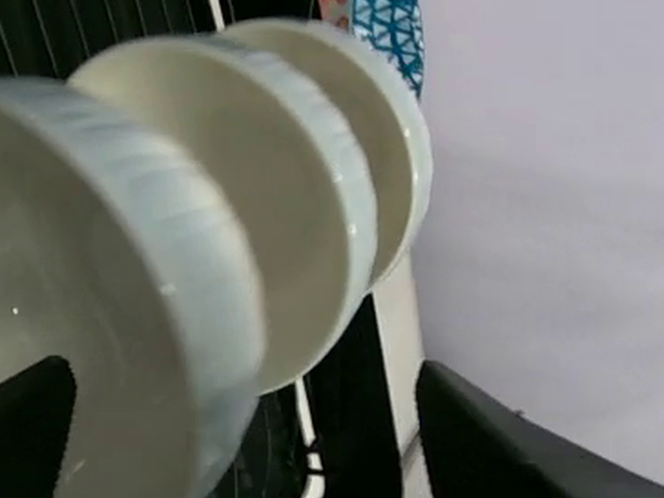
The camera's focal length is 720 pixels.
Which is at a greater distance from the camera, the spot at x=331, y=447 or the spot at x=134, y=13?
the spot at x=331, y=447
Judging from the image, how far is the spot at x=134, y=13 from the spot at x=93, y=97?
17.8 centimetres
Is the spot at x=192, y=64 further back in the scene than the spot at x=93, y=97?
yes
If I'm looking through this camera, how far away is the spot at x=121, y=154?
13.9 centimetres
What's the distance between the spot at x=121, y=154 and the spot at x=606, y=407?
72.3 centimetres
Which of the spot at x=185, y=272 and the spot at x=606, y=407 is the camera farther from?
the spot at x=606, y=407
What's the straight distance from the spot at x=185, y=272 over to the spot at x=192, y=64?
8.6 centimetres
